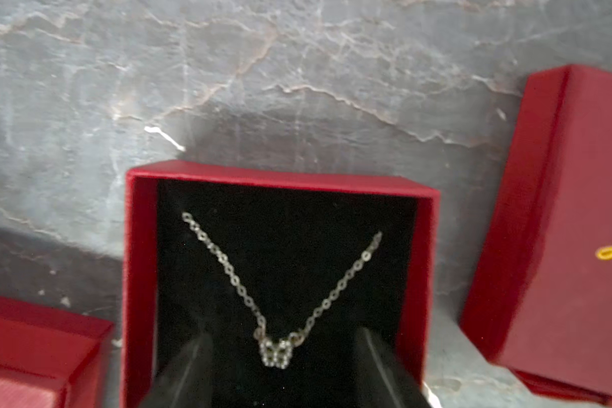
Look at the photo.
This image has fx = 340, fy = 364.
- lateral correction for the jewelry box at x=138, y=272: Left
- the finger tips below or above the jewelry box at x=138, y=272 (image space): Below
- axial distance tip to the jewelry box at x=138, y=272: 1.1 centimeters
